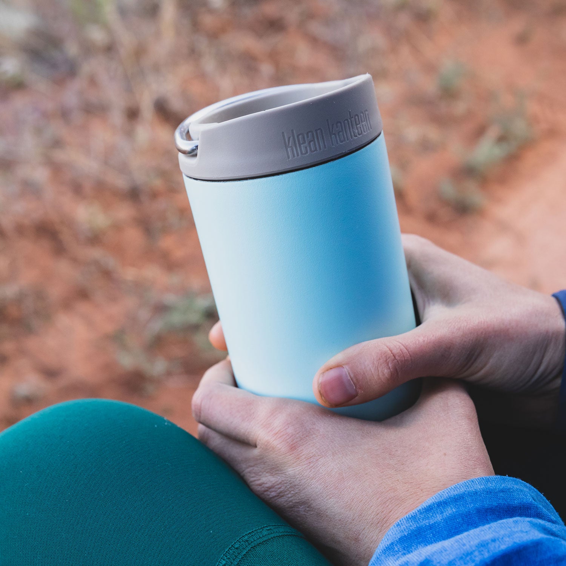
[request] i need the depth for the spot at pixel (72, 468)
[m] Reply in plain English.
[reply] Looking through the camera, the spot at pixel (72, 468) is about 0.33 metres away.
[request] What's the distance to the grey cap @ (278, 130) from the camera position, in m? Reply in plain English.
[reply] The camera's distance to the grey cap @ (278, 130) comes out to 0.30 metres.
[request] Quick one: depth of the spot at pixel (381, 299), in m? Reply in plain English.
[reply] The spot at pixel (381, 299) lies at roughly 0.34 metres from the camera.
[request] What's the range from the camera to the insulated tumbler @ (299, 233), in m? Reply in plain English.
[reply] The camera sees the insulated tumbler @ (299, 233) at a depth of 0.32 metres.
